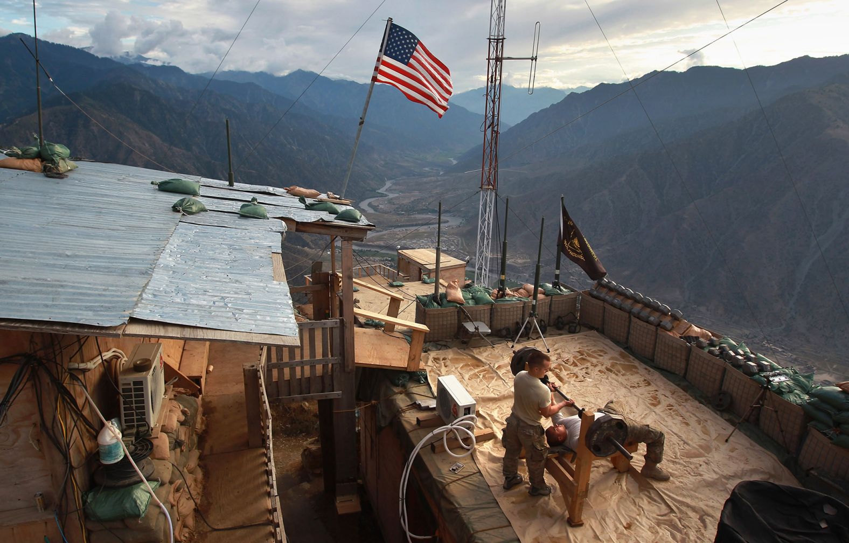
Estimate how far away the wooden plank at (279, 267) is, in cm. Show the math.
Opposite edges: (277, 253), (280, 282)
Actual span ≈ 36.1 cm
Span in the image = √((280 - 277)² + (282 - 253)²) = 29 px
Focal length ≈ 480 px
Distance from the camera = focal length × actual span / span in the image = 480 × 36.1 / 29 = 597.5 cm
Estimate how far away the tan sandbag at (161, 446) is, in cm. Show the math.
Opposite edges: (161, 431), (160, 459)
Actual span ≈ 32.4 cm
Span in the image = √((161 - 160)² + (459 - 431)²) = 28 px
Distance from the camera = focal length × actual span / span in the image = 480 × 32.4 / 28 = 555.4 cm
